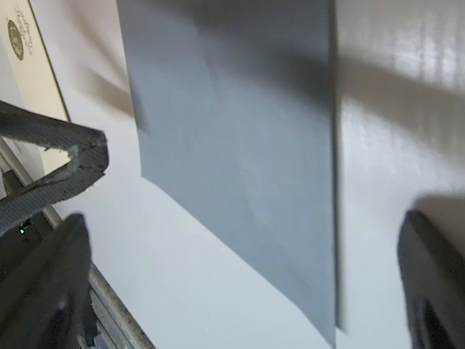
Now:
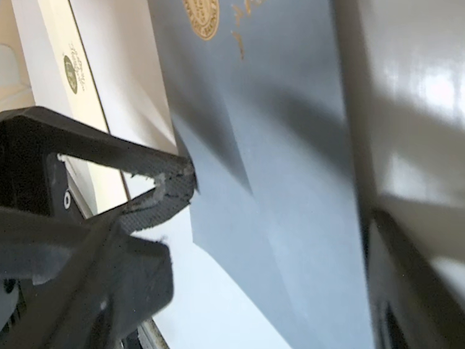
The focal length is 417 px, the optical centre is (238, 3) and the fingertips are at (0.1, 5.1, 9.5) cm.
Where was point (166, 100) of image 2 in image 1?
[121, 45]
